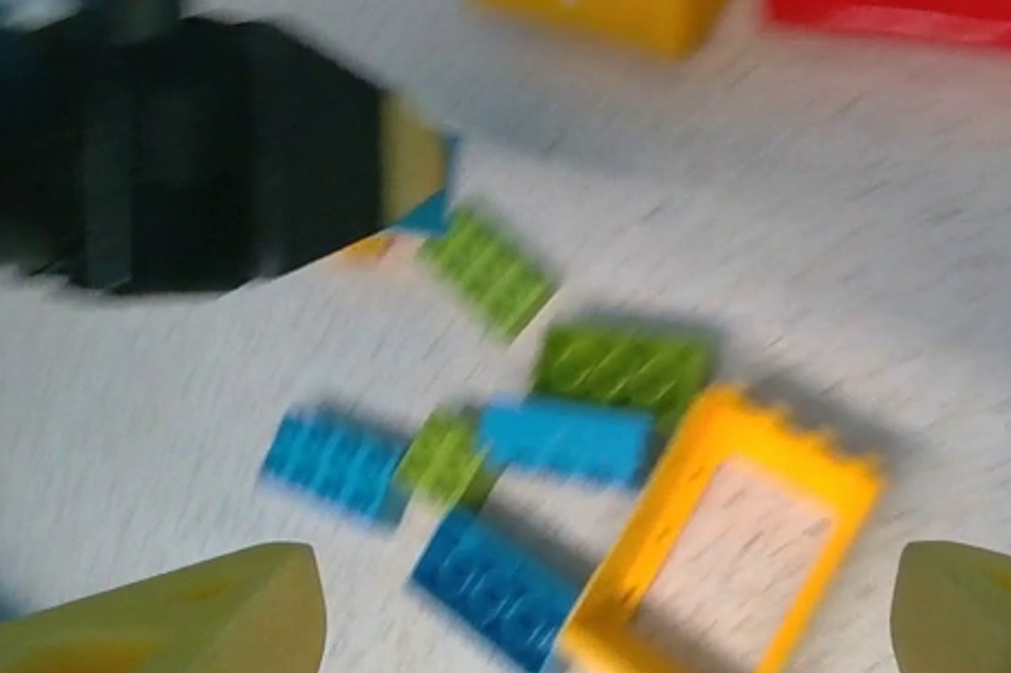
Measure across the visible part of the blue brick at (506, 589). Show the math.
Physical span ≈ 3.3 cm
Edge pixels: (474, 630), (533, 556)
Span in the image = √((533 - 474)² + (630 - 556)²) = 95 px
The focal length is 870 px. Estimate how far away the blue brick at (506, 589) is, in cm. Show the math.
Distance from the camera = focal length × physical span / span in the image = 870 × 3.3 / 95 = 30.2 cm
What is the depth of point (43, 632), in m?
0.07
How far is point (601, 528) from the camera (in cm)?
31.8
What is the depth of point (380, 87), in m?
0.21
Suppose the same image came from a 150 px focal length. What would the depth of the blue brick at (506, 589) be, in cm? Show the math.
Distance from the camera = focal length × physical span / span in the image = 150 × 3.3 / 95 = 5.2 cm
